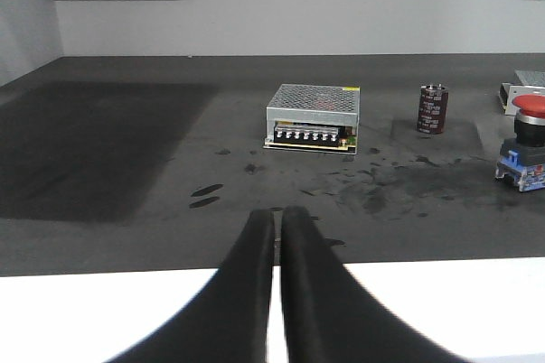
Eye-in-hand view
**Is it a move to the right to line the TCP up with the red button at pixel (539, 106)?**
Yes

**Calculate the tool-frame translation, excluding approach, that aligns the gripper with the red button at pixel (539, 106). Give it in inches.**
8.5 in right, then 1.9 in down

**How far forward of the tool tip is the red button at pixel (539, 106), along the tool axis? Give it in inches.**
Roughly 9.6 in

